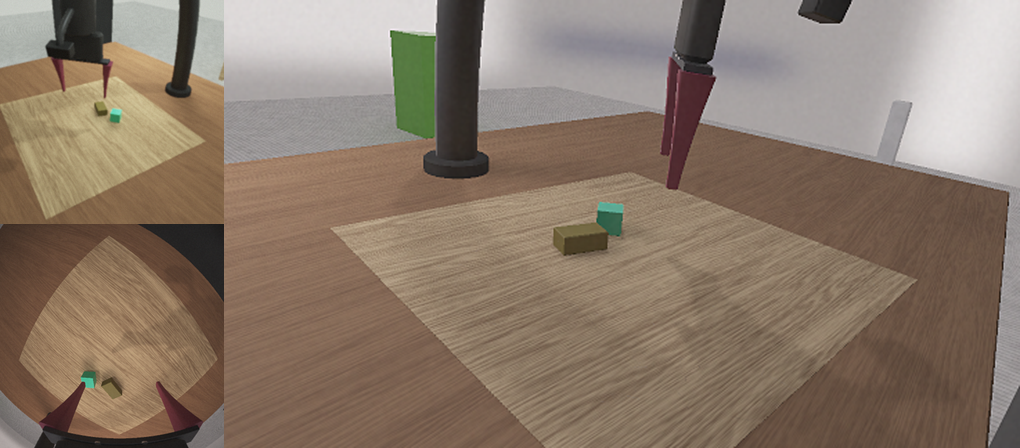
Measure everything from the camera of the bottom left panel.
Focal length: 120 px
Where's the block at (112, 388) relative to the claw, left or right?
left
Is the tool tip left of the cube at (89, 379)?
nope
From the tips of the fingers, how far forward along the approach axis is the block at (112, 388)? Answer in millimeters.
82
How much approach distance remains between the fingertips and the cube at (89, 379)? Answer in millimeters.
73
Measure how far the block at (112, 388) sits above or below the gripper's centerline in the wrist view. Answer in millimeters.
64 down
